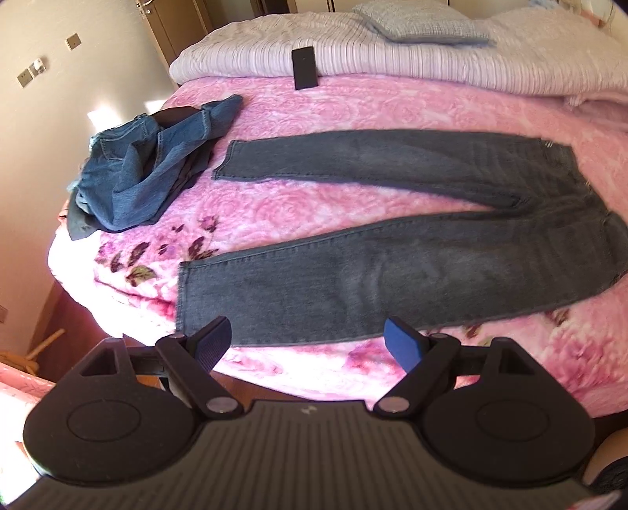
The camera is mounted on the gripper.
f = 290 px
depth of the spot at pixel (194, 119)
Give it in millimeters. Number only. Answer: 654
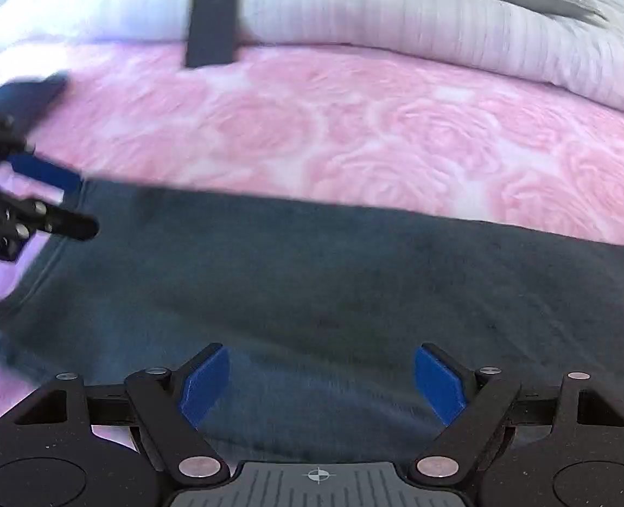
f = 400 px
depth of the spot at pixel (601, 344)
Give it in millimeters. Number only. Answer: 190
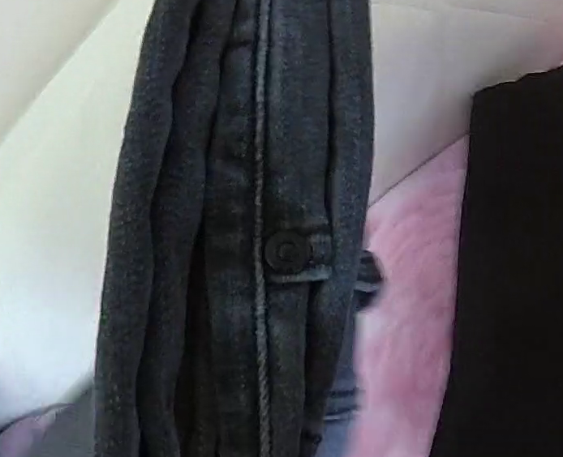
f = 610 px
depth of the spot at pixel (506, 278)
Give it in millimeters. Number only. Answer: 339
